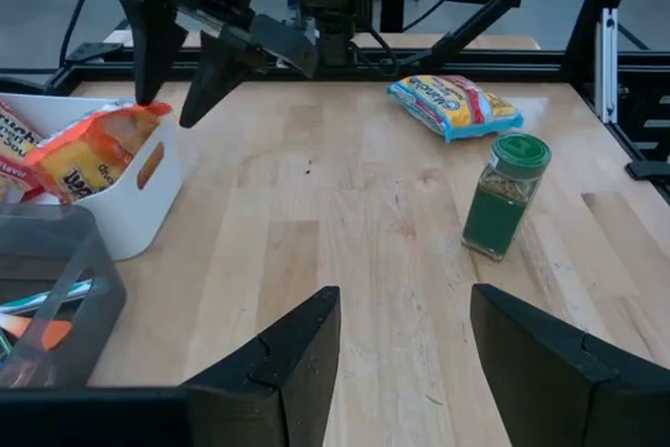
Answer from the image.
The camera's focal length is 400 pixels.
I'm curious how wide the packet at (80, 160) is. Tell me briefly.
To fit around the packet at (80, 160), the fingers should spread 47 mm.
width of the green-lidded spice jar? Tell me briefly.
Measured across, the green-lidded spice jar comes to 42 mm.
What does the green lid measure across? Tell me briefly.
The green lid is approximately 43 mm in width.
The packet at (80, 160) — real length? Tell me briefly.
The longest measurement of the packet at (80, 160) is around 127 mm.
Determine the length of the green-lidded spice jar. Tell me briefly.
The actual length of the green-lidded spice jar is close to 107 mm.
